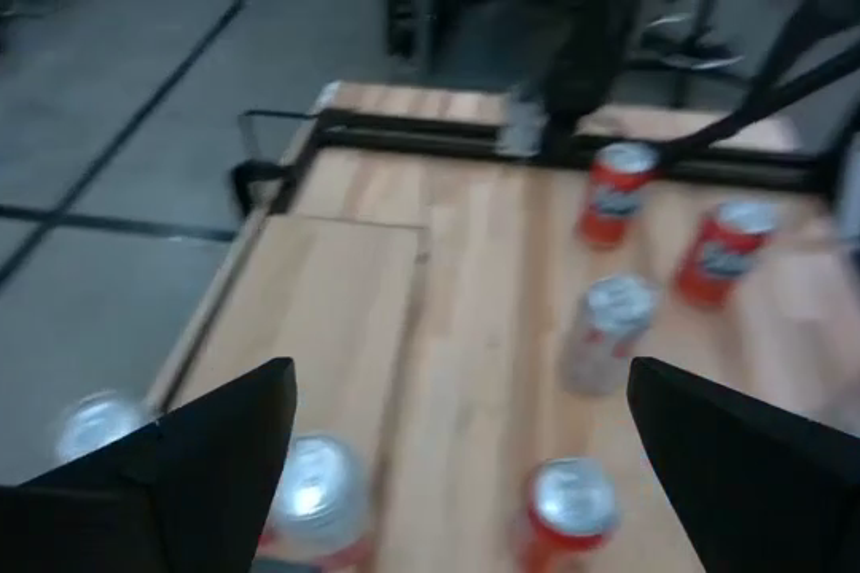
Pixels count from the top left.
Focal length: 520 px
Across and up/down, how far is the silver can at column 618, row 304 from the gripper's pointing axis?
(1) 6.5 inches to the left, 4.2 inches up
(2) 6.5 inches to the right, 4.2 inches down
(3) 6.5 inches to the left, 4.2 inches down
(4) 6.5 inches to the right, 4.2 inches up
(2) 6.5 inches to the right, 4.2 inches down
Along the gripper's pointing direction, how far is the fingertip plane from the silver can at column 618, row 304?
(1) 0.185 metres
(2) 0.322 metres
(2) 0.322 metres
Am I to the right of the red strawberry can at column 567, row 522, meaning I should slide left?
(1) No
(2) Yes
(1) No
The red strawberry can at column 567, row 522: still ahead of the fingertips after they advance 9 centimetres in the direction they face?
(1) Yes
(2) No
(1) Yes
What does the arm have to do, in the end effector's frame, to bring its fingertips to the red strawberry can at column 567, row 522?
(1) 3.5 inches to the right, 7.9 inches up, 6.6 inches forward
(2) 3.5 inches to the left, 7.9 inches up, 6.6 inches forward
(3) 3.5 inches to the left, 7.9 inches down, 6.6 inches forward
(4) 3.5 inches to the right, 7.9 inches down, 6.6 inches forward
(4) 3.5 inches to the right, 7.9 inches down, 6.6 inches forward
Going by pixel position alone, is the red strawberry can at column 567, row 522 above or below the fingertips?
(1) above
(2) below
(2) below
